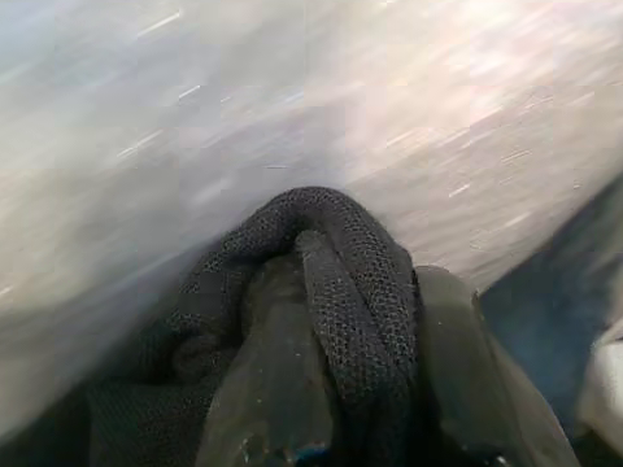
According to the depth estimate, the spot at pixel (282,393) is 2.4 inches from the camera.
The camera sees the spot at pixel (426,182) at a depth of 4.6 inches.
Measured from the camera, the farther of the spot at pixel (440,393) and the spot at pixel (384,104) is the spot at pixel (384,104).
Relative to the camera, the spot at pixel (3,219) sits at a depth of 2.9 inches.
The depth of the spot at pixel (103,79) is 2.8 inches.
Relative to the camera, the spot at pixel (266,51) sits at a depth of 3.2 inches.
